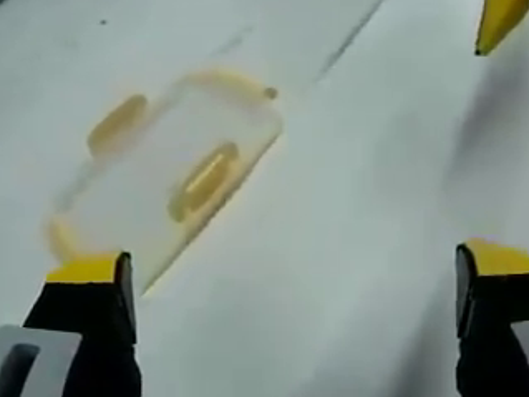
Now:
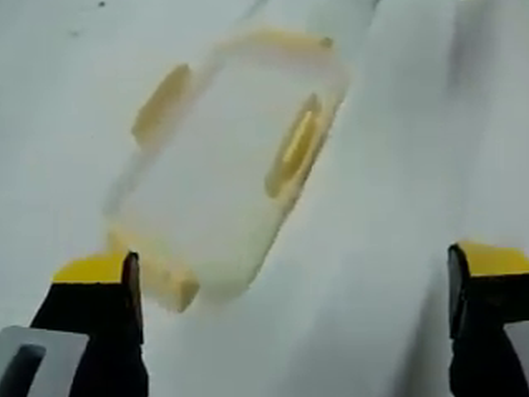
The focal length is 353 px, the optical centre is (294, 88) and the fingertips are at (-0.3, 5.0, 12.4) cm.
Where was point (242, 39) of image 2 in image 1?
[206, 75]
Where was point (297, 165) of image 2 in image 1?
[206, 197]
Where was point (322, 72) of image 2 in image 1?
[260, 118]
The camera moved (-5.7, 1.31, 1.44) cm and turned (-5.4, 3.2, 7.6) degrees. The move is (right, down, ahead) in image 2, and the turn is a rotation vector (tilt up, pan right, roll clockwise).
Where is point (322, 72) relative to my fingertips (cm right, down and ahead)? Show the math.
In image 1: (260, 118)
Lens distortion: small
With the camera's turn undone = (260, 118) rotated by (5.4, -3.2, -7.6) degrees = (242, 90)
Shift in x = 242 - 322 = -80 px
Pixels from centre = 242 - 294 = -52 px
Depth = (focal length · move right - pixels from centre · move ahead) / shift = (353 · (-5.7) - (-52) · 1.44) / (-80) = (-2012.1 - (-74.88)) / (-80) = -1937.22 / (-80) = 24.2 cm
Right of the camera = (x - centre x) · depth / focal length = (322 - 294) · 24.2 / 353 = 1.9 cm
Down from the camera = (y - centre y) · depth / focal length = (72 - 88) · 24.2 / 353 = -1.1 cm
From the fingertips = (right, down, depth) - fingertips = (1.9, -1.1, 24.2) - (-0.3, 5.0, 12.4) = (2.2, -6.1, 11.8) cm
Would the fingertips close on that exact spot? no
